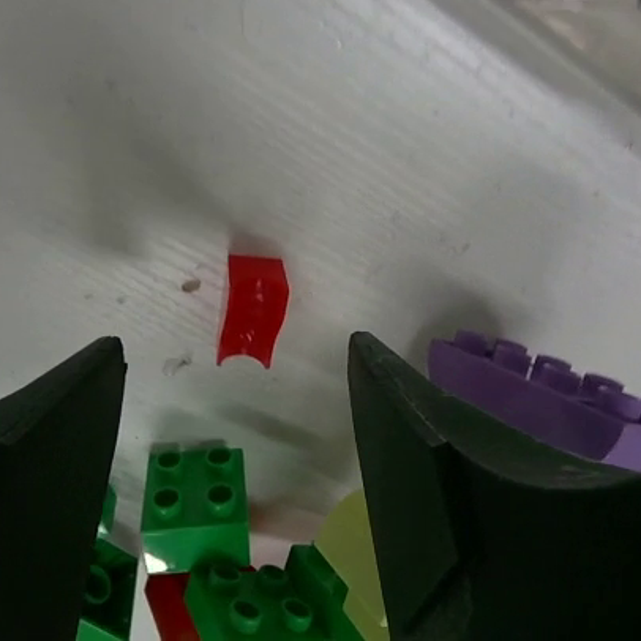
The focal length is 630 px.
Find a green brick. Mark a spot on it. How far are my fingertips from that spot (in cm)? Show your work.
Where the fingertips would meet: at (235, 347), depth ≈ 14.9 cm
Green brick: at (196, 491), depth ≈ 19.0 cm
Forward = object depth - fingertip depth = 19.0 - 14.9 = 4.1 cm
Right of the fingertips ≈ -1.3 cm
Down from the fingertips ≈ 4.9 cm
Straight-line distance = √(forward² + right² + down²) = √(4.1² + (-1.3)² + 4.9²) = 6.5 cm
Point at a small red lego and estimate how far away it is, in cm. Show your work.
Position in the image: (259, 286)
Edge pixels: (249, 356), (261, 257)
Size in the image = √((261 - 249)² + (356 - 257)²) = 100 px
Actual size ≈ 2.9 cm
Distance from the camera = focal length · actual size / size in the image = 630 · 2.9 / 100 = 18.3 cm
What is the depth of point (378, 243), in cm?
17.7
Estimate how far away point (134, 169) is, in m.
0.16
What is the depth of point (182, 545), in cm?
18.2
